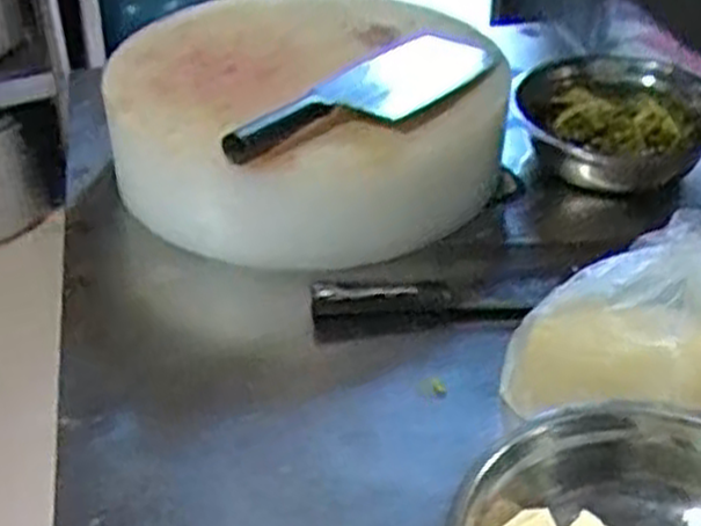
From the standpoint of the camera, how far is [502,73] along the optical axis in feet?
2.813

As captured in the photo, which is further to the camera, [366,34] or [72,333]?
[366,34]

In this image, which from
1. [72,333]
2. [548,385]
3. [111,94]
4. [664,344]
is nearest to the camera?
[664,344]

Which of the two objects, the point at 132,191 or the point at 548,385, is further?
the point at 132,191

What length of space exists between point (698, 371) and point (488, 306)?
0.210 m

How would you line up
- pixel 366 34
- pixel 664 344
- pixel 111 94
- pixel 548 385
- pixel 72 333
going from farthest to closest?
1. pixel 366 34
2. pixel 111 94
3. pixel 72 333
4. pixel 548 385
5. pixel 664 344

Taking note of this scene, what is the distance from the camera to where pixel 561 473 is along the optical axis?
0.567 metres

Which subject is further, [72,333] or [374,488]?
[72,333]

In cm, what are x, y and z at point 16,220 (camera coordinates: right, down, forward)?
(-80.2, -10.2, 222.4)

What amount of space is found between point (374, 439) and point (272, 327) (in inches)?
5.46

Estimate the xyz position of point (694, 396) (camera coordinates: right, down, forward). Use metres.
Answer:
(0.203, 0.079, 0.555)

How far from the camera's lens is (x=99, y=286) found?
0.769 meters

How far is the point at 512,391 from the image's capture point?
0.642 m

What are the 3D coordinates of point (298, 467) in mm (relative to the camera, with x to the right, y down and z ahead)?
(-35, 138, 629)

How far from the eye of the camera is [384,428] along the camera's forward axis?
664 mm

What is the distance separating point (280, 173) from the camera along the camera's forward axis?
751mm

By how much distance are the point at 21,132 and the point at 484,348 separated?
148.6 cm

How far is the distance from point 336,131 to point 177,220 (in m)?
0.153

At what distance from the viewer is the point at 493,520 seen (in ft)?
1.790

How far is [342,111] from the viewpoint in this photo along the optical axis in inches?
30.90

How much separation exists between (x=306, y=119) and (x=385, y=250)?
0.144 m

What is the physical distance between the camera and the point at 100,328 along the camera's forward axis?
2.394 feet

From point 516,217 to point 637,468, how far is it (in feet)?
1.152
